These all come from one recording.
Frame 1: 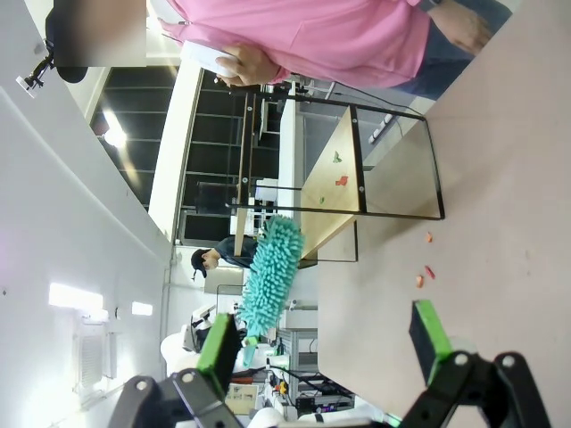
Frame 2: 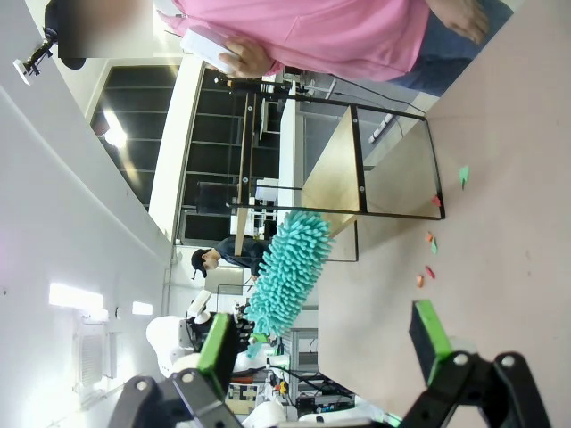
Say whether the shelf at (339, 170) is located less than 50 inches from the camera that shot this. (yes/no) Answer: Yes.
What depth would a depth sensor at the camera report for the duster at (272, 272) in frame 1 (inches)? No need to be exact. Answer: 26 inches.
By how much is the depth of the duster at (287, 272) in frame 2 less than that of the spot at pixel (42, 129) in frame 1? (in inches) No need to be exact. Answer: 55 inches.
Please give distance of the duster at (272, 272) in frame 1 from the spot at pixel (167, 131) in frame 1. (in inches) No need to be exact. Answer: 197 inches.
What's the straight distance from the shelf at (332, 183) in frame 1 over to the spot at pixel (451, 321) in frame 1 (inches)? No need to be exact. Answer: 13 inches.
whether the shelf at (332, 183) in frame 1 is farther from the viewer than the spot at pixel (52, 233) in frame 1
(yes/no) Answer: No.
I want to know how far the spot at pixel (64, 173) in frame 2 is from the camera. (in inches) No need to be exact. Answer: 93 inches.
